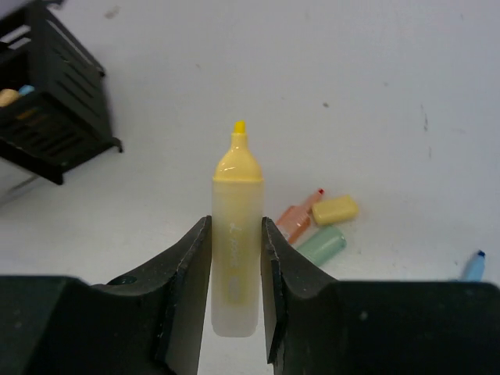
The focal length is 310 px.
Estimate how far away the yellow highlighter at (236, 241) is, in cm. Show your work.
Actual span ≈ 10.3 cm
Edges: (235, 337), (239, 121)
Apparent span = √((239 − 235)² + (337 − 121)²) = 216 px
Depth = focal length × actual span ÷ apparent span = 310 × 10.3 ÷ 216 = 14.8 cm
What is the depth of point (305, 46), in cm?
41.9
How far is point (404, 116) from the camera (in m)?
0.339
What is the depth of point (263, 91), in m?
0.406
